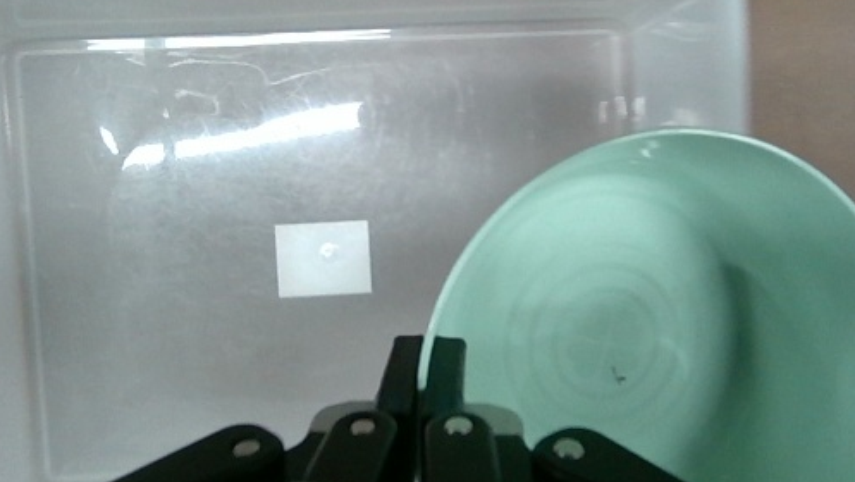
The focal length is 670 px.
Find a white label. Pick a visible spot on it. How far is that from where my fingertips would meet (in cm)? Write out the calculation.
Where the fingertips would meet: pixel (426, 402), depth ≈ 16.4 cm
White label: pixel (322, 257), depth ≈ 32.0 cm
Ahead = object depth - fingertip depth = 32.0 - 16.4 = 15.6 cm
Right of the fingertips ≈ -5.9 cm
Down from the fingertips ≈ -1.1 cm
Straight-line distance = sqrt(ahead^2 + right^2 + down^2) = sqrt(15.6^2 + (-5.9)^2 + (-1.1)^2) = 16.7 cm
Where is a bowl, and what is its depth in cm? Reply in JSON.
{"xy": [687, 333], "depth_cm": 18.8}
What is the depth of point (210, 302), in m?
0.318
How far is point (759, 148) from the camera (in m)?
0.151
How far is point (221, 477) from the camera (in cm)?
10.2
